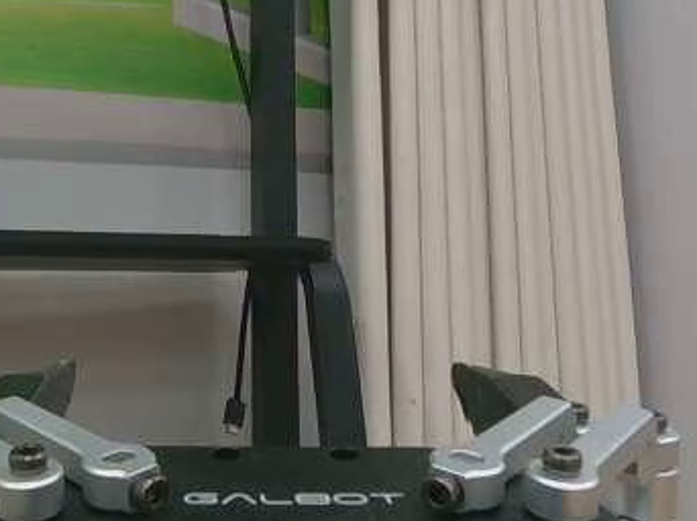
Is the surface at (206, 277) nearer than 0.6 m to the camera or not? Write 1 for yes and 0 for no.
0
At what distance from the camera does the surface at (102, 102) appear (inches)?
35.4 in
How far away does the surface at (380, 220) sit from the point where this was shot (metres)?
0.909 m
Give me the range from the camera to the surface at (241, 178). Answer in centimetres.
97.3 cm
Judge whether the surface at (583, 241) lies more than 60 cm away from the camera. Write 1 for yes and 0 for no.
1
